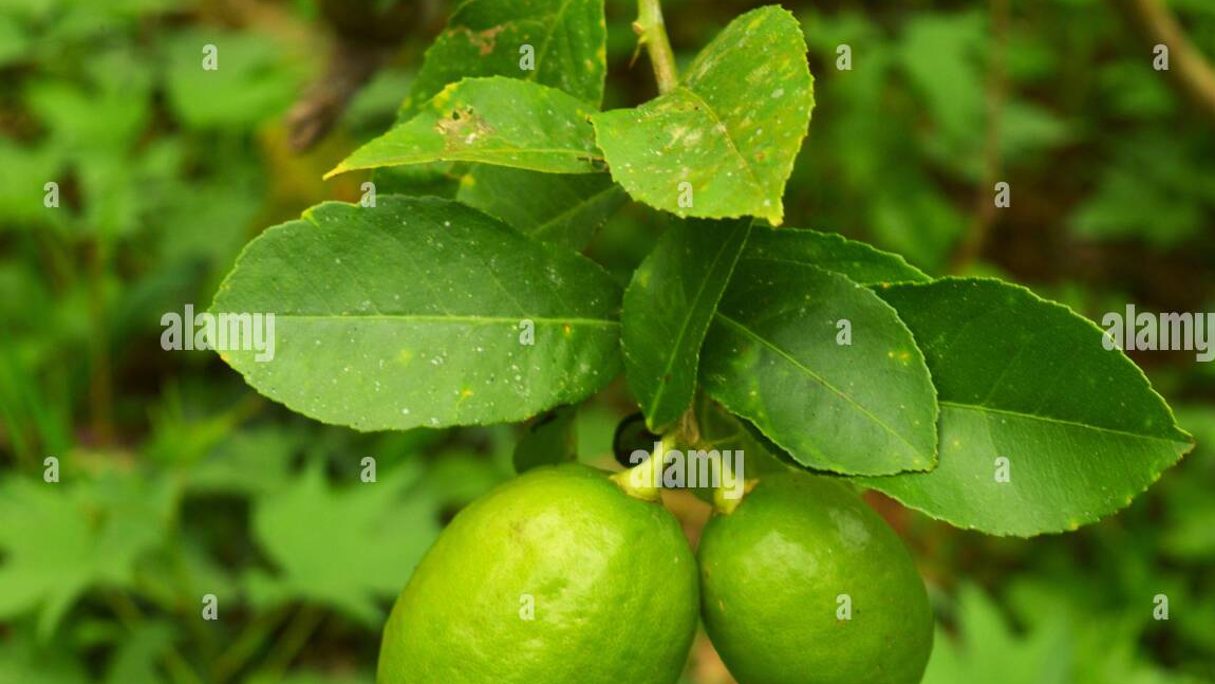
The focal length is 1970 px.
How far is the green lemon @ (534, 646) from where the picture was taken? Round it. around 0.42 m
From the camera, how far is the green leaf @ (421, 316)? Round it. around 0.43 m
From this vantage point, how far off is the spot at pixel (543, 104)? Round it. around 0.44 m
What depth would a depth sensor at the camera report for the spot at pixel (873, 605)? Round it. around 0.44 m
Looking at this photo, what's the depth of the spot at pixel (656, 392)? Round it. around 0.43 m
